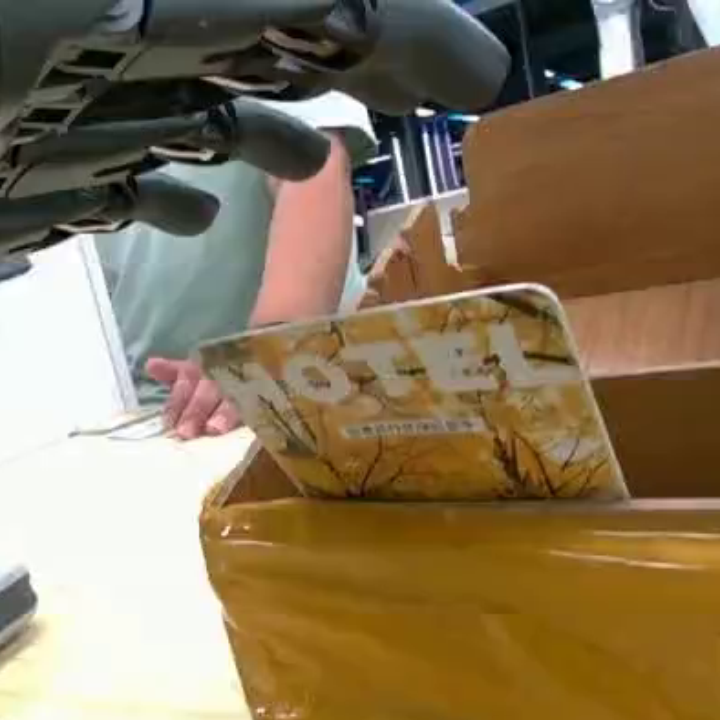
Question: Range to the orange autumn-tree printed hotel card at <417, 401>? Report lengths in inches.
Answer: 4.3 in

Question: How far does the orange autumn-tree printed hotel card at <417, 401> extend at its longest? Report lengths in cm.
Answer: 5.3 cm

